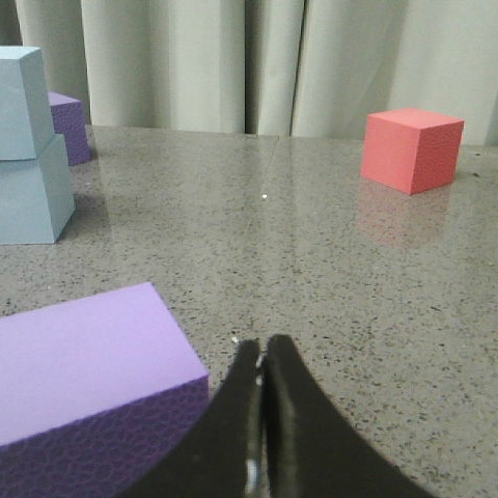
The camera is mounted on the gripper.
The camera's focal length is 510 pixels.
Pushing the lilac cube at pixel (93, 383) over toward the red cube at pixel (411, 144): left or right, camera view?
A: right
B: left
A: right
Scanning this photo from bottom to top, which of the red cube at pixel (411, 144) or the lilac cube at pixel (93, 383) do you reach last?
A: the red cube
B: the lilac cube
A: the red cube
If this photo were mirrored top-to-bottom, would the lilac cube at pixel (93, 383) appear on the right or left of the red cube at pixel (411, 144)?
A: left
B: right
A: left
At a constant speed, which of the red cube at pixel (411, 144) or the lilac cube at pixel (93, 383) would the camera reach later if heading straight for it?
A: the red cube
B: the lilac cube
A: the red cube
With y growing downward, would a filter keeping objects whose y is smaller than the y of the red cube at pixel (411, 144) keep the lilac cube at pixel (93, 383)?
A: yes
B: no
B: no
